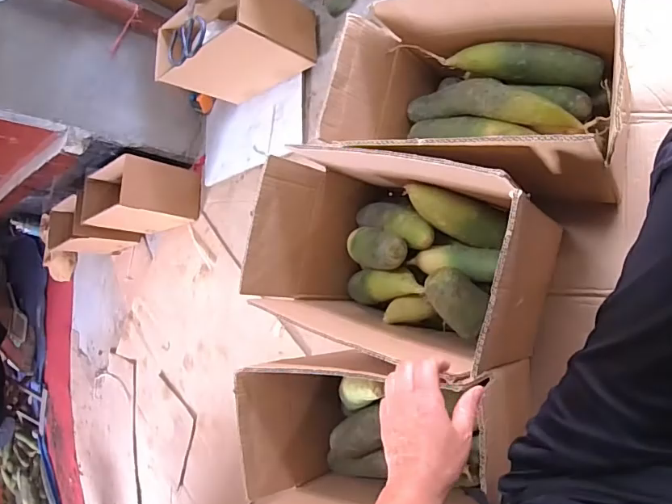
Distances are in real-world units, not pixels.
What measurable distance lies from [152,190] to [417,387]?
932 millimetres

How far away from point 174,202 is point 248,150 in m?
0.221

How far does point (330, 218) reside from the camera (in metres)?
0.799

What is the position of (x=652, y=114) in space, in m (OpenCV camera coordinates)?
(0.481, -0.235, 0.650)

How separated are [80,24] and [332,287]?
985 mm

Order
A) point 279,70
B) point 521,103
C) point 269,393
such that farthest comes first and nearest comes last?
point 279,70 > point 269,393 > point 521,103

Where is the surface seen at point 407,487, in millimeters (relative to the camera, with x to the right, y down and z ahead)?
(51, 192, 373)

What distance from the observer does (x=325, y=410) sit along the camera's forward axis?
78.2 centimetres

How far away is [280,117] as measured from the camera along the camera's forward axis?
1.140 m

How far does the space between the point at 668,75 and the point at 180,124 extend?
115.1 centimetres

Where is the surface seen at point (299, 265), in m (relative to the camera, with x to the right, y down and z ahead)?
(-0.057, 0.020, 0.760)

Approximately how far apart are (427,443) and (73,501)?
7.581ft

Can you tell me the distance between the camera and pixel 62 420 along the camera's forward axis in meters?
2.032

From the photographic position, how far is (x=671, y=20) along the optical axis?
0.640 m

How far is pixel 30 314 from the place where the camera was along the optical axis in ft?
7.572

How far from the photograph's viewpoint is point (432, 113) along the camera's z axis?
27.68 inches

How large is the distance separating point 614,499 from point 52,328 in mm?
2408

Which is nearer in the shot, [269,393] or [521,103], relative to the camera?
[521,103]

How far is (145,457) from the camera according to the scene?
1.450 metres

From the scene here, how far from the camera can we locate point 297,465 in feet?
2.408

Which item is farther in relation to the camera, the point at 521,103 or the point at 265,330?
the point at 265,330

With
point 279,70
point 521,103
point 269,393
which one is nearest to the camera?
point 521,103
